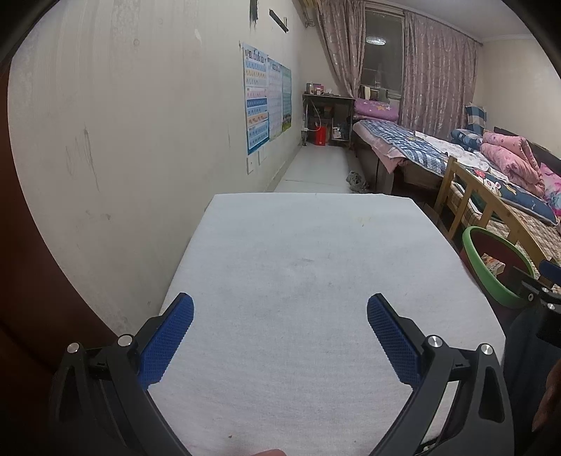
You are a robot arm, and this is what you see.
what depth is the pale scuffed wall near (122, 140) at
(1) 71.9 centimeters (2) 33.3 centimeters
2

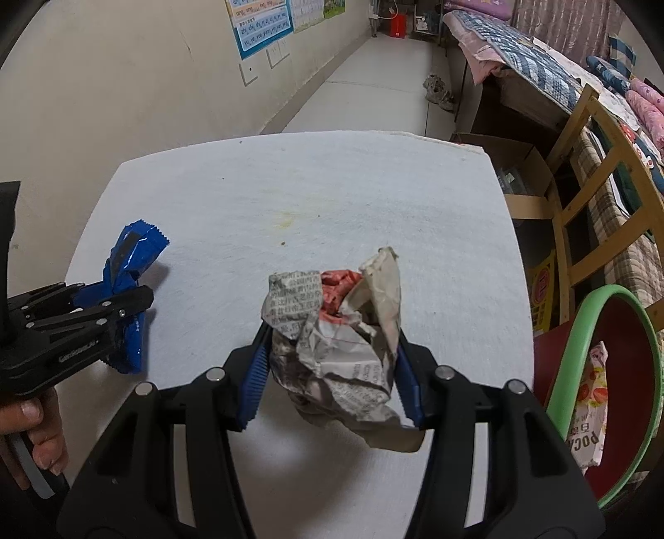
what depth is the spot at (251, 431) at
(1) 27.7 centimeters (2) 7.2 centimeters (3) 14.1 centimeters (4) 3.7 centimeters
3

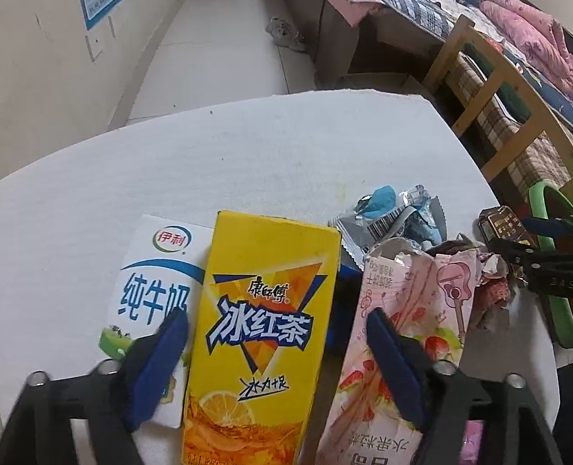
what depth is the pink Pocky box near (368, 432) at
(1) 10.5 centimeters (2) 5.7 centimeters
1

